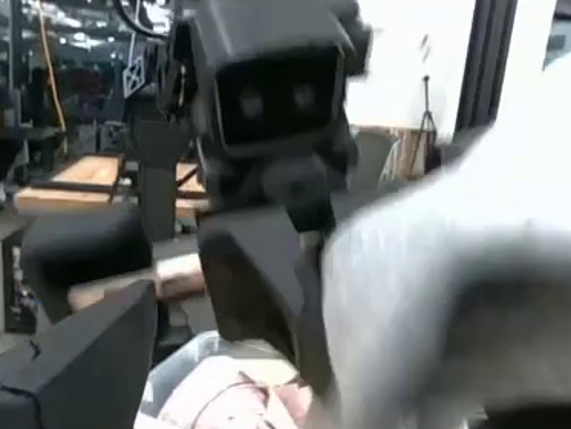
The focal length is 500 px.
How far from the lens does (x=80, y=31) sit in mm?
4364

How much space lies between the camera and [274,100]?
0.577 ft

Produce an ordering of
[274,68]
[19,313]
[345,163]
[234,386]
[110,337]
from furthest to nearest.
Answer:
1. [19,313]
2. [234,386]
3. [345,163]
4. [274,68]
5. [110,337]

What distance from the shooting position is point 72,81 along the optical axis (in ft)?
14.444

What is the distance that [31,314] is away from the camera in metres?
2.409

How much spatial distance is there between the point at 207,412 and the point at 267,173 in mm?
310

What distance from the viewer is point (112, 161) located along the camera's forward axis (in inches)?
101.55

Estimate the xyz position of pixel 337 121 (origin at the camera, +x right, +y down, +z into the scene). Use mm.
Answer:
(20, -35, 190)

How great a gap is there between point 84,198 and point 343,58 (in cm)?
180.2

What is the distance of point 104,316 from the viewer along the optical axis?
0.272 feet

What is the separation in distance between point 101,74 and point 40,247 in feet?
15.608

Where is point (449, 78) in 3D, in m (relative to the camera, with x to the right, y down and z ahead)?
(1.519, -1.259, 4.660)

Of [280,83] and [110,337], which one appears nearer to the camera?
[110,337]

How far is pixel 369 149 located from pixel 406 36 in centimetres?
265.1

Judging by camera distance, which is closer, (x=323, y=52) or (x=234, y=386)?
(x=323, y=52)

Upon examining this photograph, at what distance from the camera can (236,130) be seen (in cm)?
17.8

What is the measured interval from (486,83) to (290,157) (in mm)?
438

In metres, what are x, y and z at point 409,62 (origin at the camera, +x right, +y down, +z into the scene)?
(1.167, -1.437, 4.721)

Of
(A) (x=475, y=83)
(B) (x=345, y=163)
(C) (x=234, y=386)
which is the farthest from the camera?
(A) (x=475, y=83)

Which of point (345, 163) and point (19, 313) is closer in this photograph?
point (345, 163)

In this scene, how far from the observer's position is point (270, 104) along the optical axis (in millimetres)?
176

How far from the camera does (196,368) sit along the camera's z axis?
0.482m
